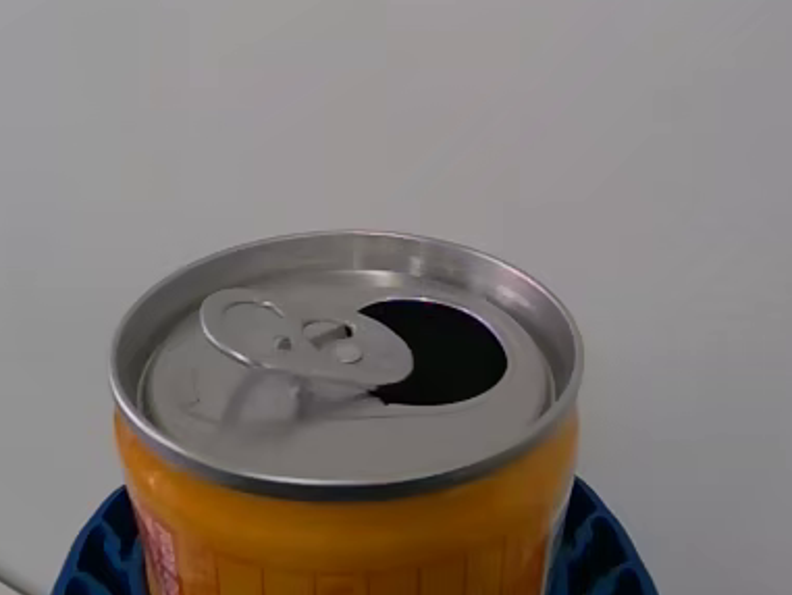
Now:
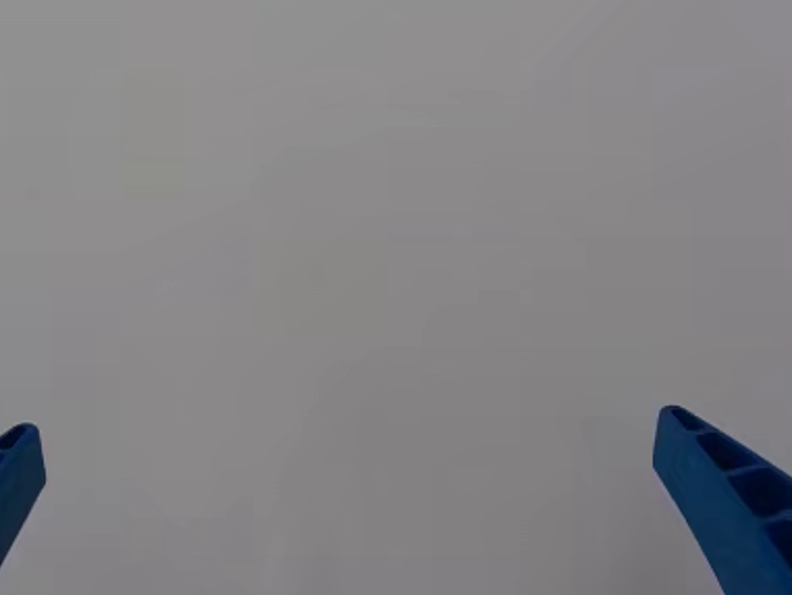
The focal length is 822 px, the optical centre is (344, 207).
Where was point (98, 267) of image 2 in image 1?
[175, 153]
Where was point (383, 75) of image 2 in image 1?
out of view
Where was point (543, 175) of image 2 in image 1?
[663, 60]
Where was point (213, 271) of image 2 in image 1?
[294, 159]
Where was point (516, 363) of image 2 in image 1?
[620, 260]
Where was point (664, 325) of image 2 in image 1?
[790, 226]
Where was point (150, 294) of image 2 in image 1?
[229, 181]
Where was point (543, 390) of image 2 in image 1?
[648, 288]
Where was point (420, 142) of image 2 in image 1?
[523, 22]
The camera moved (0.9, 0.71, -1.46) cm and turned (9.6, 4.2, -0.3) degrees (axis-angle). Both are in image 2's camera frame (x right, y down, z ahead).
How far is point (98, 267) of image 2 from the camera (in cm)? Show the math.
Same point in image 1: (175, 153)
Lens distortion: small
Corrected for the turn = (175, 153) rotated by (-9.6, -4.2, 0.3) degrees = (110, 290)
Disparity in y = 290 - 267 = 23 px
Pixels from centre = 290 - 207 = 83 px
Depth = (focal length * move down - pixels from centre * move ahead) / disparity = (822 * 0.71 - 83 * (-1.46)) / 23 = (583.62 - (-121.18)) / 23 = 704.8 / 23 = 30.6 cm
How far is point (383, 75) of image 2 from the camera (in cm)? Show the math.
Same point in image 1: out of view, so can't triangulate
Estimated depth: about 23.5 cm
